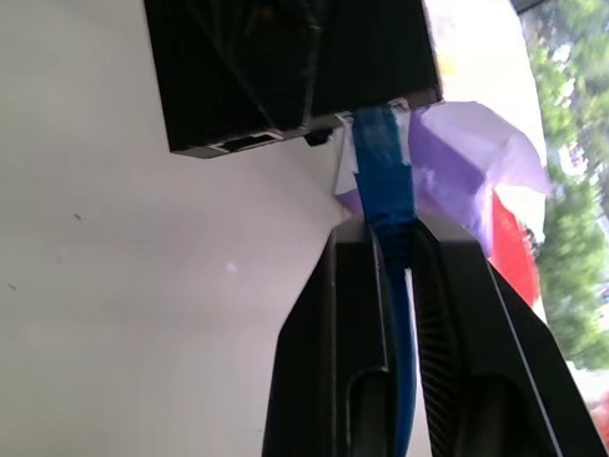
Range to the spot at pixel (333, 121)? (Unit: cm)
8.8 cm
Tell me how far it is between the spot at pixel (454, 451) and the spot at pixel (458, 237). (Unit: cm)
3.3 cm
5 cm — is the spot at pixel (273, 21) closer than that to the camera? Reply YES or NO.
NO
